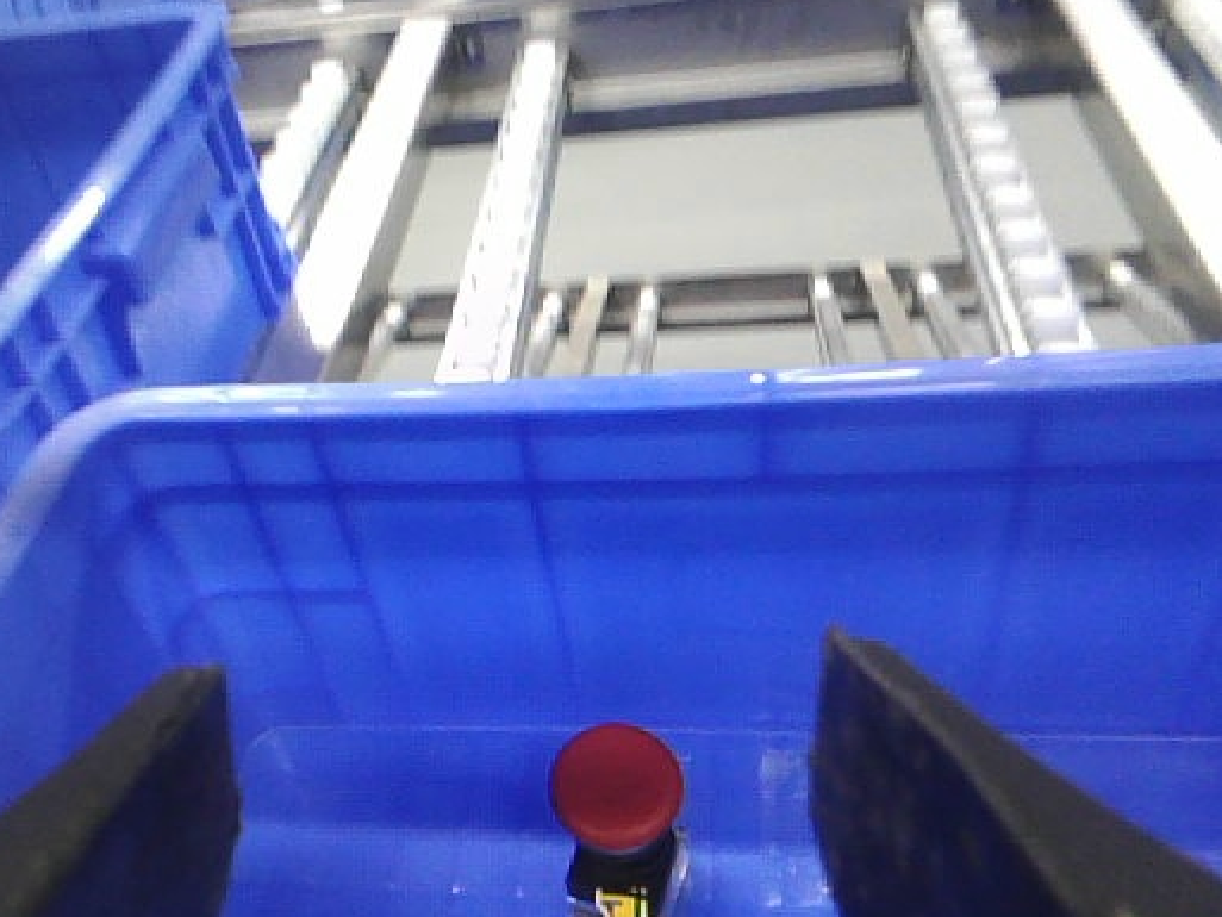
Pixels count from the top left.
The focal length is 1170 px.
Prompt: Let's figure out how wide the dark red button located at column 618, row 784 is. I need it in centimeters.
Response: 3.8 cm

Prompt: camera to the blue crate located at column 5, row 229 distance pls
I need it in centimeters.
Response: 73.0 cm

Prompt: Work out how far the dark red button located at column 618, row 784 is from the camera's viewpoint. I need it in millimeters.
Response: 341 mm

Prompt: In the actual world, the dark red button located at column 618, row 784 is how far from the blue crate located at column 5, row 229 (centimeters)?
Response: 56.2 cm

